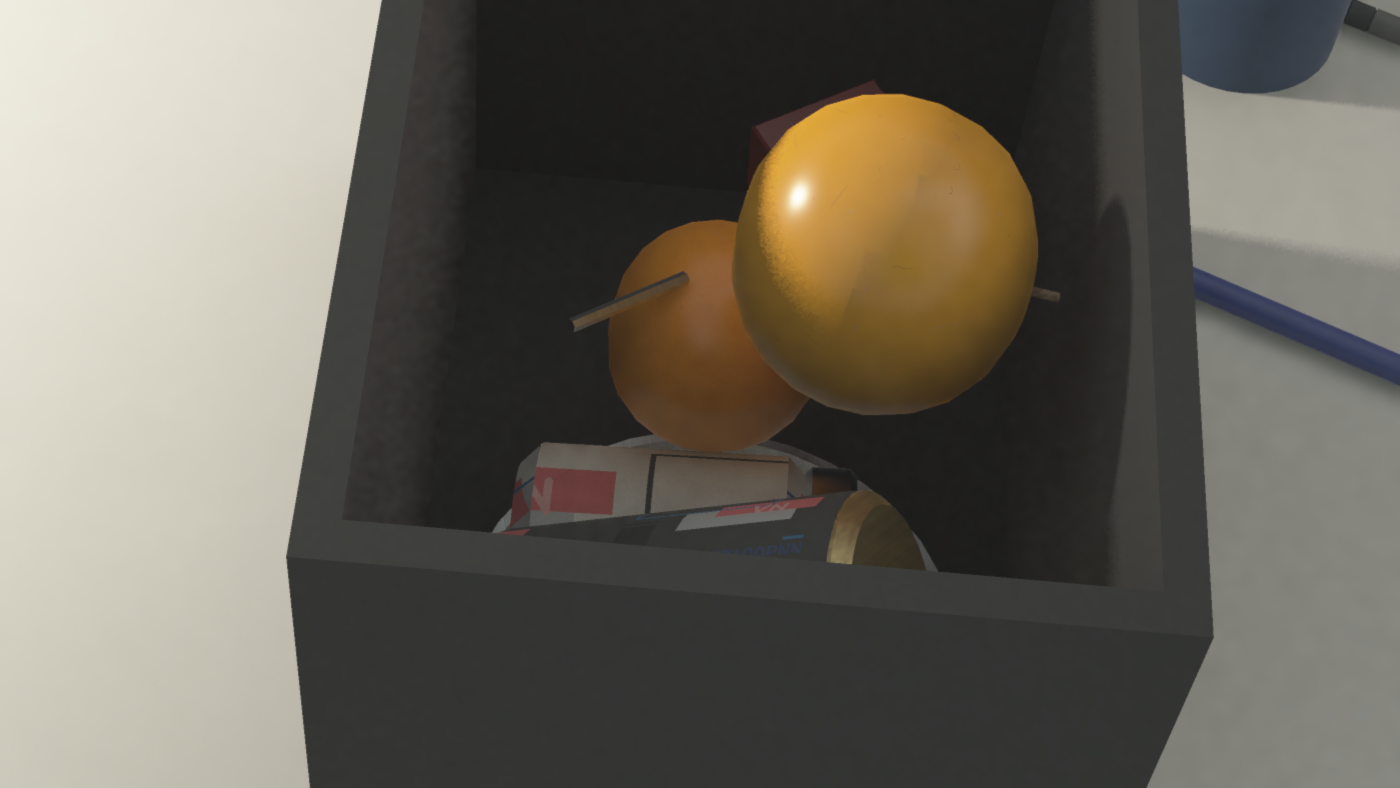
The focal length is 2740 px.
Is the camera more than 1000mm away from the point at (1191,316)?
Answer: no
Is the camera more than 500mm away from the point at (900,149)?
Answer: yes
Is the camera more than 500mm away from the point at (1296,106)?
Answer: yes
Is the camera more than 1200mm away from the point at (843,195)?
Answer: no
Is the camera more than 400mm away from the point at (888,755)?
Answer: yes
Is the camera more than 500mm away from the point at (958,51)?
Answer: yes
